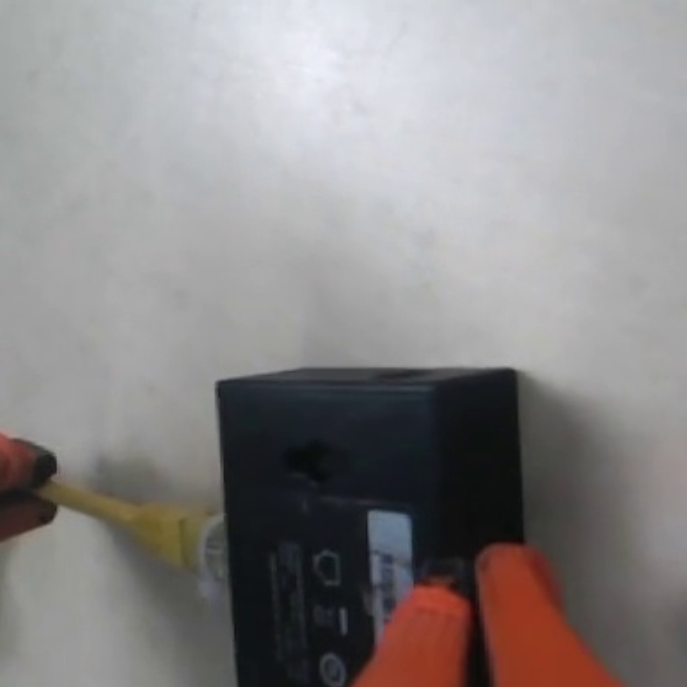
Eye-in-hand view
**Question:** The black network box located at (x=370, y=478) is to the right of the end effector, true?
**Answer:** No

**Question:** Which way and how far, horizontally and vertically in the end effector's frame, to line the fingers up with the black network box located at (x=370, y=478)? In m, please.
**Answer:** Left 0.015 metres, up 0.021 metres

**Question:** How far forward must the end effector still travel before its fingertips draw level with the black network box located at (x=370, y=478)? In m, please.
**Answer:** 0.008 metres

